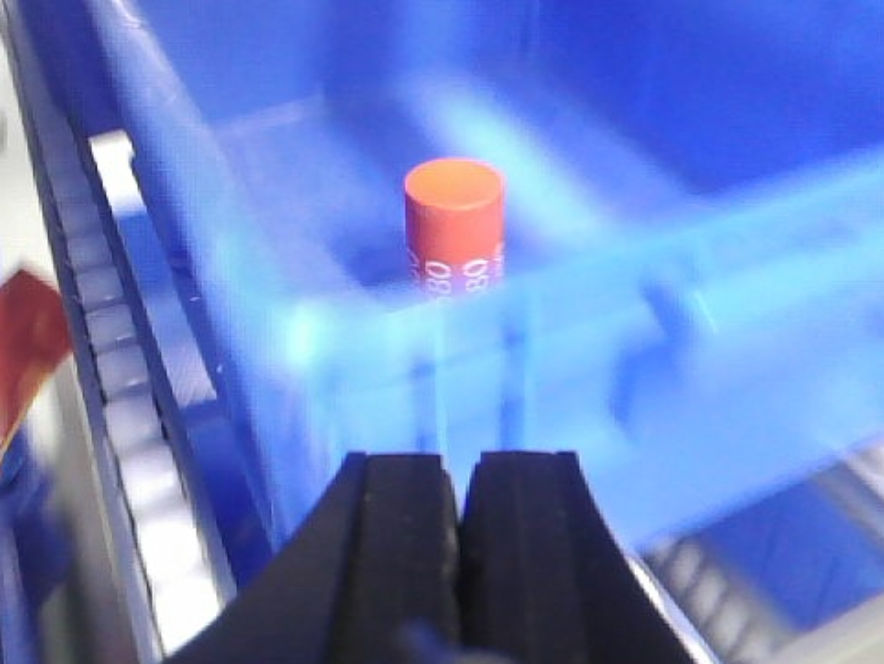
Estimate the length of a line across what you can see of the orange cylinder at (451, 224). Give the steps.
Real span ~ 4.4 cm
Endpoints: (406, 224), (505, 224)
Span in pixels = 505 - 406 = 99 px
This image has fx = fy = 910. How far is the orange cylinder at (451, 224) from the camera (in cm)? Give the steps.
Depth = focal length * real span / span in pixels = 910 * 4.4 / 99 = 40.4 cm
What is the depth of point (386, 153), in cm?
57.3
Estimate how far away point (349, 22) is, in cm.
59.3
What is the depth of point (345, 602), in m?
0.082
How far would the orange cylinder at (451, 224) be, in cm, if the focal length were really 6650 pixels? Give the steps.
Depth = focal length * real span / span in pixels = 6650 * 4.4 / 99 = 295.6 cm
